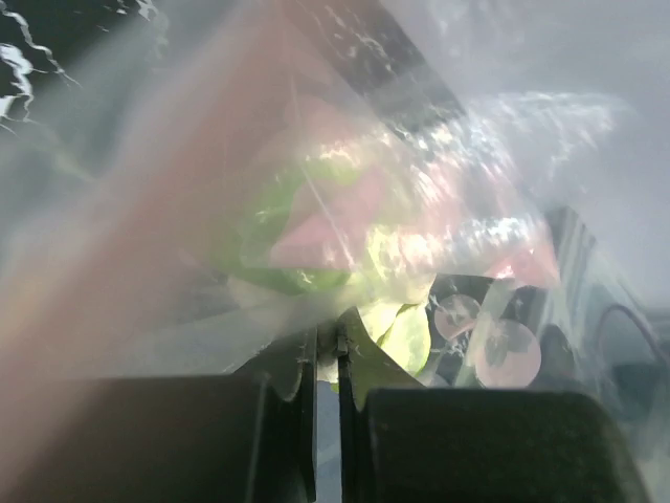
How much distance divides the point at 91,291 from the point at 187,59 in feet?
0.649

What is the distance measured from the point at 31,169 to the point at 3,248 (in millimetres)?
53

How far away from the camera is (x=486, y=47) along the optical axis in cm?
50.0

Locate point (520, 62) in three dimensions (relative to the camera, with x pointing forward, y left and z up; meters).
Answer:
(0.506, -0.231, 0.241)

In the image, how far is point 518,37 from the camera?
49.4cm

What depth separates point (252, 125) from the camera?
35.5 centimetres

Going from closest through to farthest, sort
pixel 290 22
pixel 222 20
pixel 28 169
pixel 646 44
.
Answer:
pixel 28 169 → pixel 222 20 → pixel 290 22 → pixel 646 44

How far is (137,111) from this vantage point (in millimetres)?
300

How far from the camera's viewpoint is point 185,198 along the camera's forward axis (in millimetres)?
312

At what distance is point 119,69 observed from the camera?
0.978 ft

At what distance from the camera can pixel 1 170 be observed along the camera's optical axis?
24.7 cm

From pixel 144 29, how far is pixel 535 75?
451 millimetres

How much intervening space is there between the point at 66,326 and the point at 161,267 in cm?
7.0

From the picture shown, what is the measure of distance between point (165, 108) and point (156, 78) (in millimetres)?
25

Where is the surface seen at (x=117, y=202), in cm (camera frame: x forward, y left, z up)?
(28.1, 15.2, 3.6)

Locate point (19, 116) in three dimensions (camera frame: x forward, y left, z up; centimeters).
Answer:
(25.8, 20.3, 8.8)

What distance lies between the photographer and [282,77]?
382mm

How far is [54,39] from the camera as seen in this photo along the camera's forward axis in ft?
0.911

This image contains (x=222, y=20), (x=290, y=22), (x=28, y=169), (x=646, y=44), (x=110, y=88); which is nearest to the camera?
(x=28, y=169)

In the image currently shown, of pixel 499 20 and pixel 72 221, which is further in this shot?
pixel 499 20

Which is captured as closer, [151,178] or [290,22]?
[151,178]

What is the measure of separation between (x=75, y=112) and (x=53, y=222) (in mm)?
79

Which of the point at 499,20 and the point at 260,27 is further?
the point at 499,20
